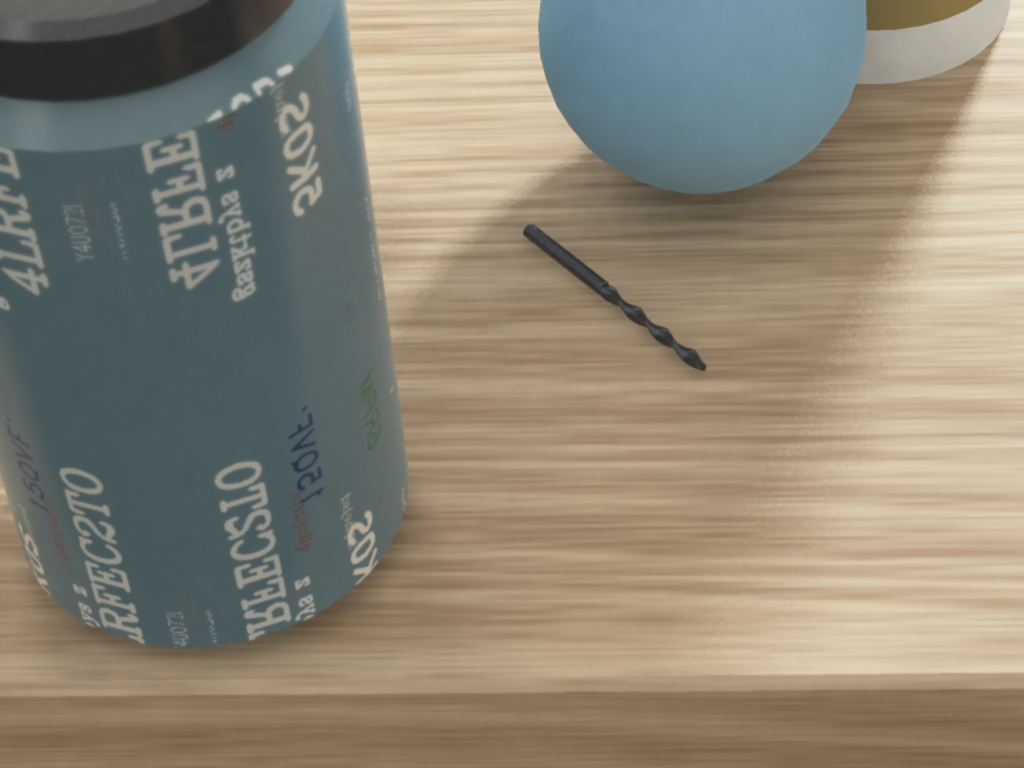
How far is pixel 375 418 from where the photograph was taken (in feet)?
1.470

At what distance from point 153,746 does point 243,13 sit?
0.159m

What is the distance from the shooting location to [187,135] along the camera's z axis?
1.227 ft

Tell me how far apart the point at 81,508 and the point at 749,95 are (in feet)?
0.505

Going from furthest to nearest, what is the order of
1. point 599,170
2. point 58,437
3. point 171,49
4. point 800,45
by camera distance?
point 599,170 → point 800,45 → point 58,437 → point 171,49

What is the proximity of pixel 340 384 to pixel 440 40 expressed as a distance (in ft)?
0.551

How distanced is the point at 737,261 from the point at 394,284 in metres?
0.070

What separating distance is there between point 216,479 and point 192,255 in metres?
0.050

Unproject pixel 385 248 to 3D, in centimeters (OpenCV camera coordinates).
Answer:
(-2.6, -2.8, 53.4)

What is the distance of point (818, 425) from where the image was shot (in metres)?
0.493

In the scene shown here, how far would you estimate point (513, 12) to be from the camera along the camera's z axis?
584 millimetres

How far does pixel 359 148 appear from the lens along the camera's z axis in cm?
41.5

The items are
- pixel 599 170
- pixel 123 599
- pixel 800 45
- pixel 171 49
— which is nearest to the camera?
pixel 171 49

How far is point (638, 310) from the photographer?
0.513 metres

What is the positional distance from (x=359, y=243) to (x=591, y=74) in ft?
0.324

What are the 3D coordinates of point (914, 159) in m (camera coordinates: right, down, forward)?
(0.085, -0.047, 0.543)

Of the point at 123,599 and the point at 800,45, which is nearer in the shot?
the point at 123,599

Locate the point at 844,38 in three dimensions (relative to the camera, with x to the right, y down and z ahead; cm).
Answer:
(6.5, -6.8, 50.5)

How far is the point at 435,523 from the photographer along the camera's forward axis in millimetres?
482

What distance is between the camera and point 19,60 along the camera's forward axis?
36.4 cm

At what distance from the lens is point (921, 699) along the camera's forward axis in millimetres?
454

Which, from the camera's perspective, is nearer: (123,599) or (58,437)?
(58,437)

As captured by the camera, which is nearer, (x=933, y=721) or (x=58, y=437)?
(x=58, y=437)
